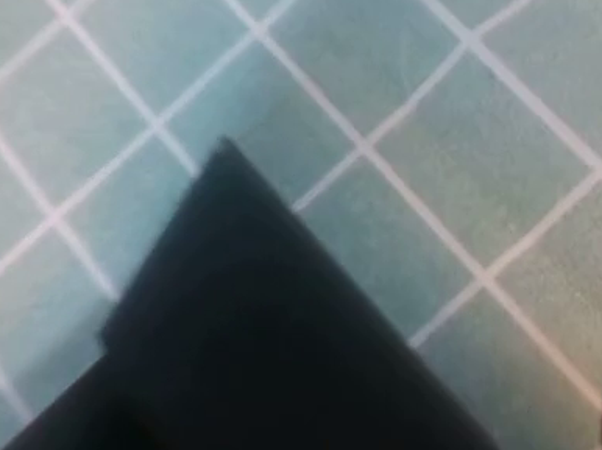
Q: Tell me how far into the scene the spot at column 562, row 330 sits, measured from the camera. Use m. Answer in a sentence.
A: The spot at column 562, row 330 sits 0.250 m from the camera.
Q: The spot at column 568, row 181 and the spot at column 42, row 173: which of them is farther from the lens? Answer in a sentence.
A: Given the spot at column 568, row 181 and the spot at column 42, row 173, the farther one from the lens is the spot at column 42, row 173.
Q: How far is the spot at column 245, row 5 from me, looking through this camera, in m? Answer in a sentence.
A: The spot at column 245, row 5 sits 0.298 m from the camera.
